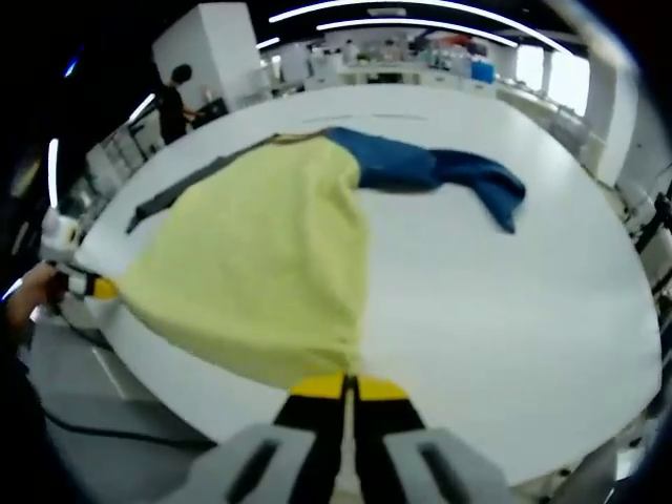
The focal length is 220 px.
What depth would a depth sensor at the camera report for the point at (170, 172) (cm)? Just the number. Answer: 49.3
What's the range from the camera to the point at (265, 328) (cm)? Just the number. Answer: 15.1
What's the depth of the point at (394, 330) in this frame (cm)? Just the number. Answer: 14.5
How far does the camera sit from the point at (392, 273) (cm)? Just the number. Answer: 17.0
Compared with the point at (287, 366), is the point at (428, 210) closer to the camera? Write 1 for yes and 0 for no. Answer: 0
